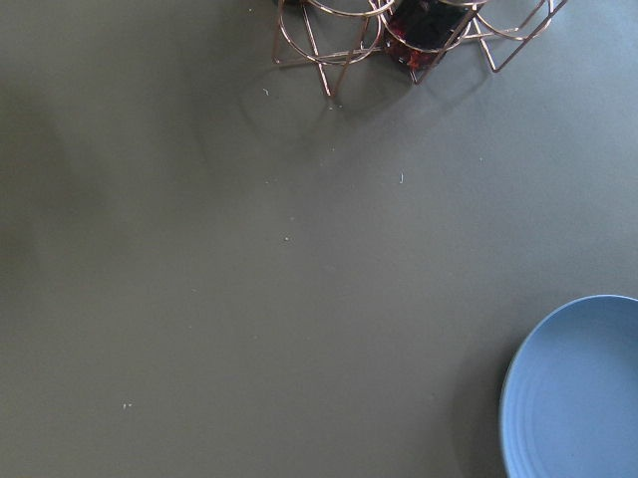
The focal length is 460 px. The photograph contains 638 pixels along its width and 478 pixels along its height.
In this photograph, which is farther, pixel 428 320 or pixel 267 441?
pixel 428 320

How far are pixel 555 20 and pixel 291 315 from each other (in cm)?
43.9

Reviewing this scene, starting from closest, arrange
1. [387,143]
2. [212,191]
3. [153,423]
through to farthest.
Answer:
[153,423] < [212,191] < [387,143]

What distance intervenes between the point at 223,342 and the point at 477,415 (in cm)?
22.5

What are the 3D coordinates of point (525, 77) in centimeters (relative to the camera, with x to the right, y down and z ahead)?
(21.8, -17.4, 49.0)

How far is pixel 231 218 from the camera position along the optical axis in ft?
1.31

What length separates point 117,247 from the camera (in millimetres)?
379

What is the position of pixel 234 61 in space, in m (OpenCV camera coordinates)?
(-0.080, -0.170, 0.436)

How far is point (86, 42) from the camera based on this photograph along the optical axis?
1.362 ft

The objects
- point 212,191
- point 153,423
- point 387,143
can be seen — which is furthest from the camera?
point 387,143

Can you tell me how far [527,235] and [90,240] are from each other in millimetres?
394

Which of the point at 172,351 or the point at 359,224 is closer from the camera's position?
the point at 172,351

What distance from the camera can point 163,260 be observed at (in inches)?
15.08

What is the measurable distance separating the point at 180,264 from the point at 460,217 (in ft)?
0.84

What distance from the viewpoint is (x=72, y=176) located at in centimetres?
38.6

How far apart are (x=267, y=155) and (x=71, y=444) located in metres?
0.28

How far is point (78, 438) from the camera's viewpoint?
0.34 m

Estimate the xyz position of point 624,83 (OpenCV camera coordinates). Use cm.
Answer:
(33.9, -17.6, 51.2)

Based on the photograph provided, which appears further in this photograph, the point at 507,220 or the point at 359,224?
the point at 507,220

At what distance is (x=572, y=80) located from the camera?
500mm

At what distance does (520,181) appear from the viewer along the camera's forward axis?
460mm

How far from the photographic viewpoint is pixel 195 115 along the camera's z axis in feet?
1.37

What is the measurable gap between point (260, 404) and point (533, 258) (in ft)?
0.94
